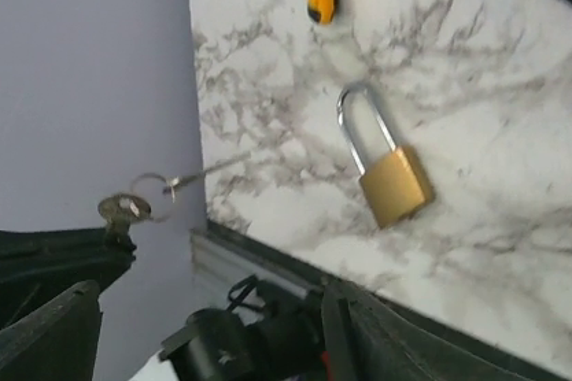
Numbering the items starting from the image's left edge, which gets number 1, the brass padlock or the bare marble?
the brass padlock

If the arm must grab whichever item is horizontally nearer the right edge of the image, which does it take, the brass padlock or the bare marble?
the bare marble

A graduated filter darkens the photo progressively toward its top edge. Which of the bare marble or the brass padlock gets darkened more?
the bare marble

